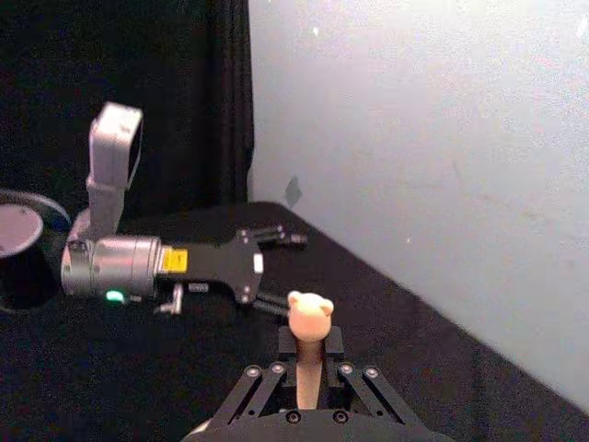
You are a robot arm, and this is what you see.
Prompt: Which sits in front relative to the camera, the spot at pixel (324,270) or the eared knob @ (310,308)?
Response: the eared knob @ (310,308)

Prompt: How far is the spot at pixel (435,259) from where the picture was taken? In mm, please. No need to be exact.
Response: approximately 512 mm

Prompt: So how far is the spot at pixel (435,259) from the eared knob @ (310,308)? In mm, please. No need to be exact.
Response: approximately 418 mm

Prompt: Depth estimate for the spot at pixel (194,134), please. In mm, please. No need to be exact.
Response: approximately 912 mm

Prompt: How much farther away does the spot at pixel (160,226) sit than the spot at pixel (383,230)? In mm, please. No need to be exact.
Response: approximately 131 mm

